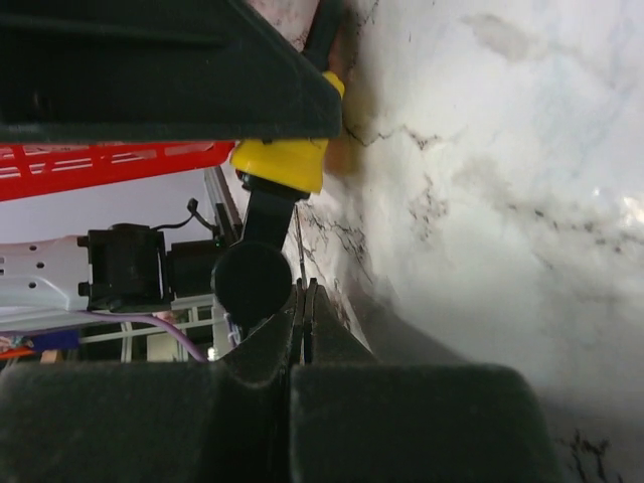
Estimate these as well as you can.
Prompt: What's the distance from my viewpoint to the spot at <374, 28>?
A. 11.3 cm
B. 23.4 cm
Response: A

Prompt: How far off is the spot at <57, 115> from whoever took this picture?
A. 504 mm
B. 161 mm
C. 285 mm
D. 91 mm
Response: D

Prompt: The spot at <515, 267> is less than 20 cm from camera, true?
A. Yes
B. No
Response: A

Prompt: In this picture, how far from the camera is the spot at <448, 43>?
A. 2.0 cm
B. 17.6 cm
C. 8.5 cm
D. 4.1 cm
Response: C

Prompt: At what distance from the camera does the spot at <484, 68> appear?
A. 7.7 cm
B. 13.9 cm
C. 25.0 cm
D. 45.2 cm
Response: A

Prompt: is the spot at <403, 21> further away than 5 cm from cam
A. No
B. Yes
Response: B

